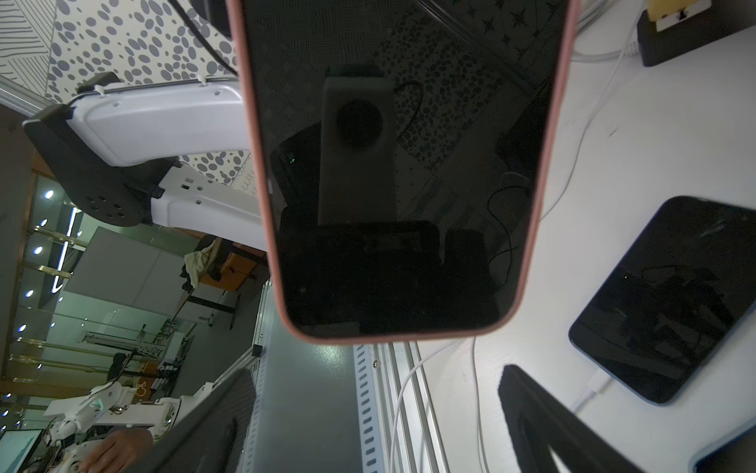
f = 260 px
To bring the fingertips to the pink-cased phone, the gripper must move 0.030 metres to the left, 0.085 metres up and 0.006 metres forward.
